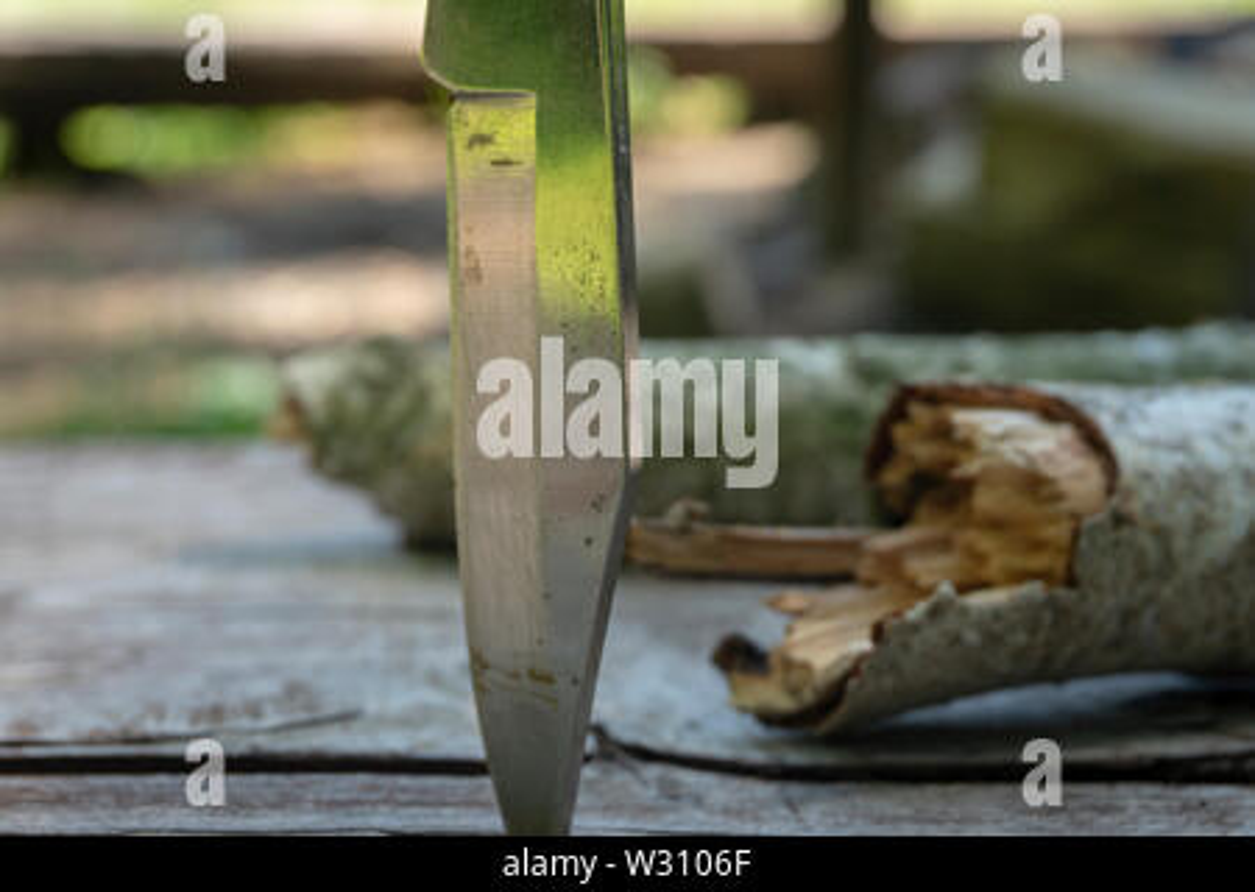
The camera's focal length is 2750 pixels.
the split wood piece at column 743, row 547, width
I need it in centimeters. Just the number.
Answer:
1.0
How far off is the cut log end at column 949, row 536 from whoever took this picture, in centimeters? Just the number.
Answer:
44.7
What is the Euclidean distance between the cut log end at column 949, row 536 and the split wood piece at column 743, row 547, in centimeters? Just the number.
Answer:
6.5
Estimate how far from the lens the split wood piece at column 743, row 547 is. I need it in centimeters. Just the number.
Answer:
50.4
